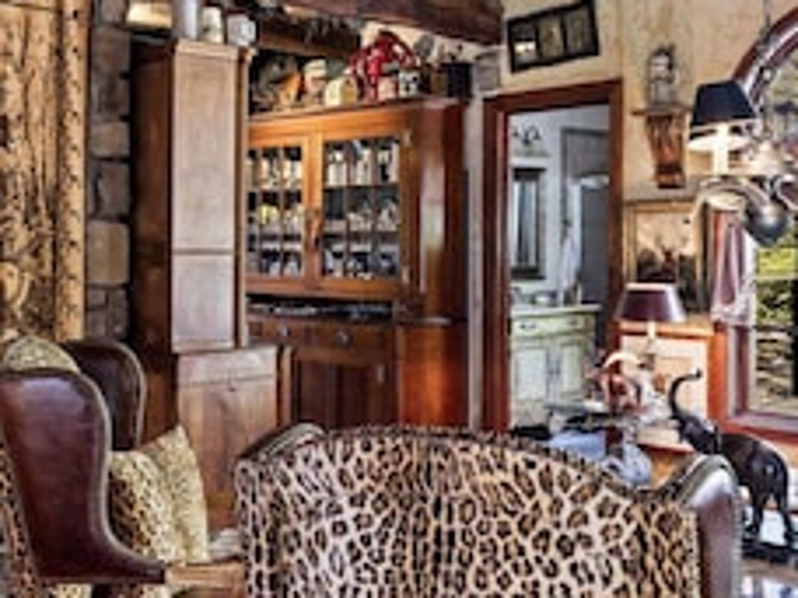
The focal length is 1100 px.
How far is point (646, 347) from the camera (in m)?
4.227
